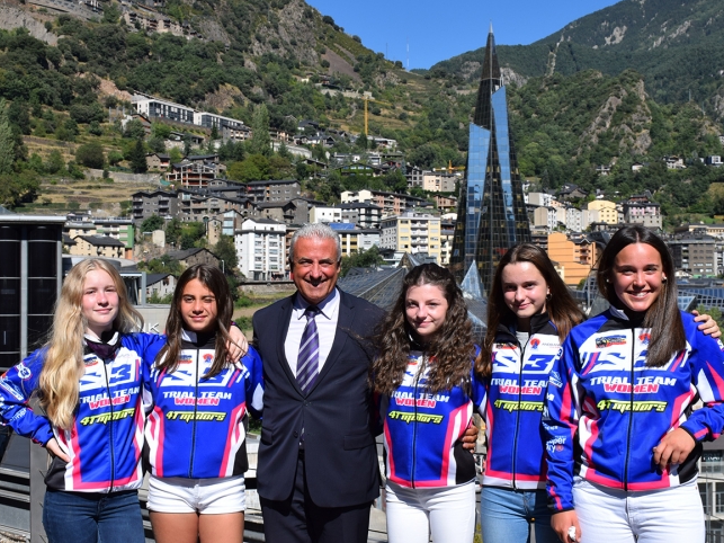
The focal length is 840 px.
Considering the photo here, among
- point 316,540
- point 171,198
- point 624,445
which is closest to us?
point 624,445

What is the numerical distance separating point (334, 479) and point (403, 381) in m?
0.41

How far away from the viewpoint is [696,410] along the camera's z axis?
2.52m

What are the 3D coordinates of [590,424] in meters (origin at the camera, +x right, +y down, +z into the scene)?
(0.71, 0.47, 2.61)

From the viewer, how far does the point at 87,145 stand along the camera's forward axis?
7085 cm

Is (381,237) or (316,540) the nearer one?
(316,540)

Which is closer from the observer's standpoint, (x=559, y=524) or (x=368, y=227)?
(x=559, y=524)

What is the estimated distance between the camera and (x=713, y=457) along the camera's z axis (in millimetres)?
6178

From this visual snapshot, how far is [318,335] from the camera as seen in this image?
3.02 m

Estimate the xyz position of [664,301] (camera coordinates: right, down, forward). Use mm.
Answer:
(937, 92, 2598)

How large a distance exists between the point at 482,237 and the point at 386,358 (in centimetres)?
3513

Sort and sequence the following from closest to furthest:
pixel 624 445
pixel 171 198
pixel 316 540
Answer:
pixel 624 445 < pixel 316 540 < pixel 171 198

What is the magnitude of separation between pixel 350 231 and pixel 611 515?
204 ft

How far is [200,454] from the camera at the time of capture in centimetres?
292

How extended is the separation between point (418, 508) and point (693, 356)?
1.04m

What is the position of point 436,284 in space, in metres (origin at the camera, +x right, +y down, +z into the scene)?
(0.26, 0.05, 2.92)

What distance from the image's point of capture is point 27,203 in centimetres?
6066

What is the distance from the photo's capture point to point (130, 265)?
139 feet

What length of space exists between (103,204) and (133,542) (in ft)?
212

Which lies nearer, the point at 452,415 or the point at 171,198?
the point at 452,415

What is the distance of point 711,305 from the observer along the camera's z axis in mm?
43112

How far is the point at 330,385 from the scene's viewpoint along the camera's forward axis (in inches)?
116

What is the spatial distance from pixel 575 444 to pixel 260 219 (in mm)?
62094
